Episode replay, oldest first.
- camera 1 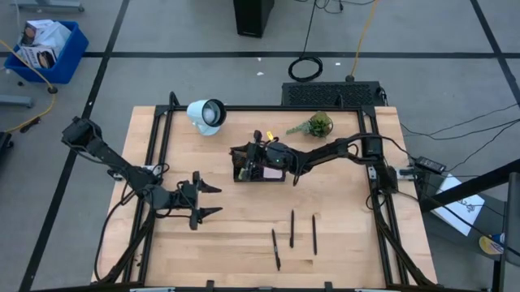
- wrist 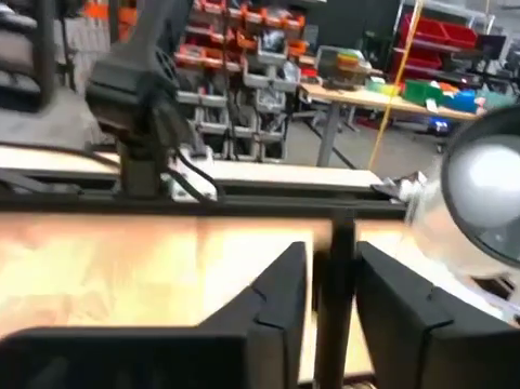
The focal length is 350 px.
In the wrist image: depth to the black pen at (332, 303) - 9.3 centimeters.
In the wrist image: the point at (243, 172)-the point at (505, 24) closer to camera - The point at (243, 172).
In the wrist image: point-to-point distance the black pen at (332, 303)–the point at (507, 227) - 18.0 centimeters.
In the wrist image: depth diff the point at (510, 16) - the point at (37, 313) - 362.8 centimeters.
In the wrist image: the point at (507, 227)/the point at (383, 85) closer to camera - The point at (507, 227).
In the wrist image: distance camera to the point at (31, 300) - 28.5 centimeters.
